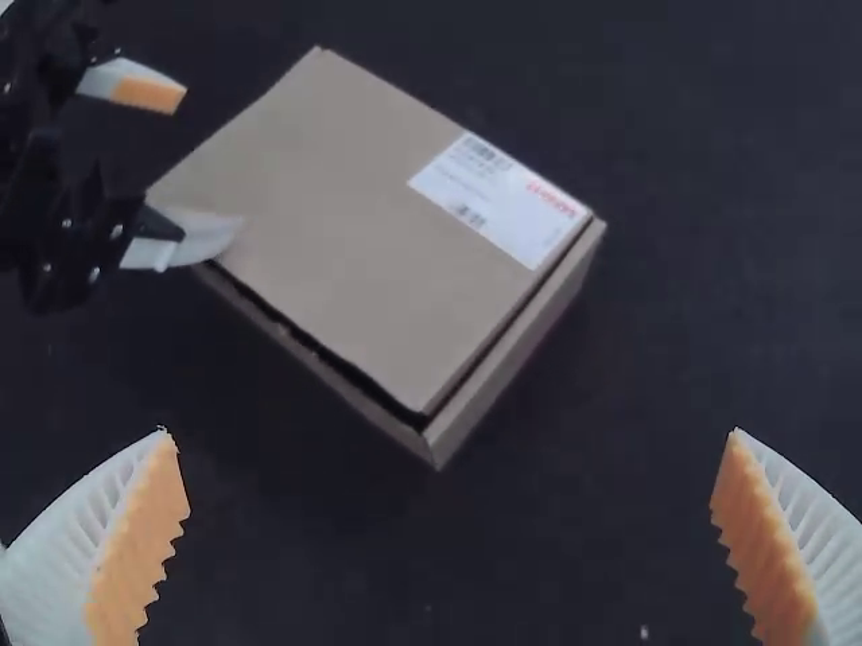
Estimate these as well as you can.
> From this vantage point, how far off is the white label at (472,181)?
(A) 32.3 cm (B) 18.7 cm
(A) 32.3 cm
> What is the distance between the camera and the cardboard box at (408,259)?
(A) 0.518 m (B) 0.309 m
(B) 0.309 m
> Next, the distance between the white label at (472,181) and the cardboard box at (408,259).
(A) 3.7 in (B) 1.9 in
(B) 1.9 in
